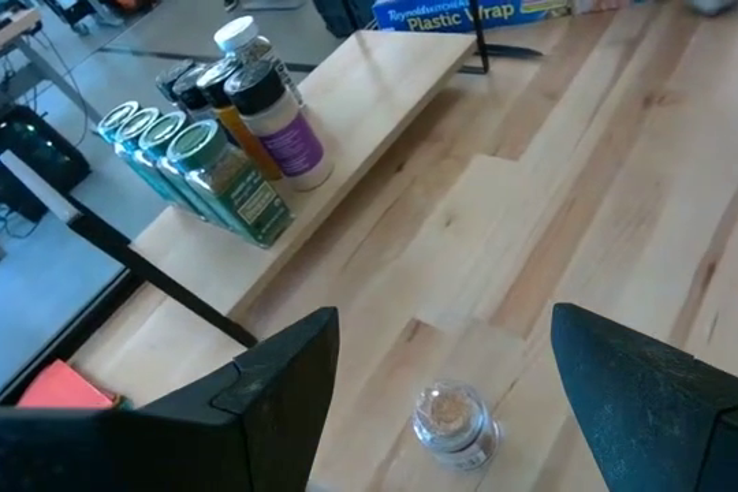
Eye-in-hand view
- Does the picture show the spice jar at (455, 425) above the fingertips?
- No.
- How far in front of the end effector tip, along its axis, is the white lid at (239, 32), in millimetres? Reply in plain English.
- In the pointing direction, the distance still to close between the jaws and the white lid at (239, 32) is 387 mm.
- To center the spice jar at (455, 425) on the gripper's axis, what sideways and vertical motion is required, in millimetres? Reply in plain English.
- To line the gripper up with the spice jar at (455, 425) in its own frame, it should move 19 mm right and 110 mm down.
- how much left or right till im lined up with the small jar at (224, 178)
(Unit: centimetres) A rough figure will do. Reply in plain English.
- The side-to-side move that centers the gripper on the small jar at (224, 178) is 14 cm left.
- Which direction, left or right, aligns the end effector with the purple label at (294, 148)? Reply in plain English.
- From the hand's current position, the purple label at (294, 148) is to the left.
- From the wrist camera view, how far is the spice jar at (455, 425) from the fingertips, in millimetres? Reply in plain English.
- Measured at the fingertips, my distance to the spice jar at (455, 425) is 143 mm.
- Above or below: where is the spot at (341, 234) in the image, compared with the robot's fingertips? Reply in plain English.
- In the image, the spot at (341, 234) is above the robot's fingertips.
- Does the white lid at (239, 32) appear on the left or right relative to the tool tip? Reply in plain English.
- To center on the white lid at (239, 32), the arm must translate left.
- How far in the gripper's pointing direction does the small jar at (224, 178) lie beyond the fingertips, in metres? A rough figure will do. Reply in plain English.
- The small jar at (224, 178) lies ahead of the gripper tips, along the gripper axis, by 0.24 m.
